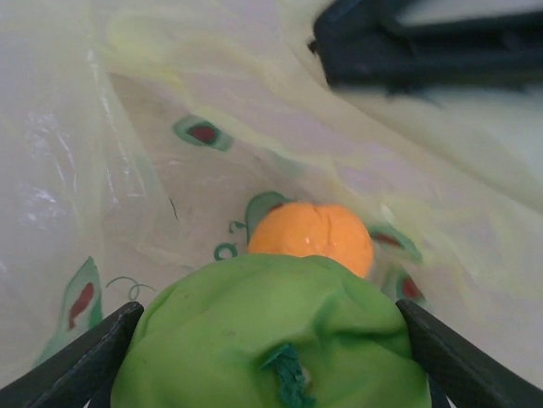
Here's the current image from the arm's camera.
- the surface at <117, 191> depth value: 233 millimeters.
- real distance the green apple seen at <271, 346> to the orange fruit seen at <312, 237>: 128 millimeters.
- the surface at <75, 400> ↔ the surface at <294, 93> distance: 303 millimeters.
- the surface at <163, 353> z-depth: 75 millimeters.
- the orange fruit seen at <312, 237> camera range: 199 millimeters.
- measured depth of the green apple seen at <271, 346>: 73 millimeters.
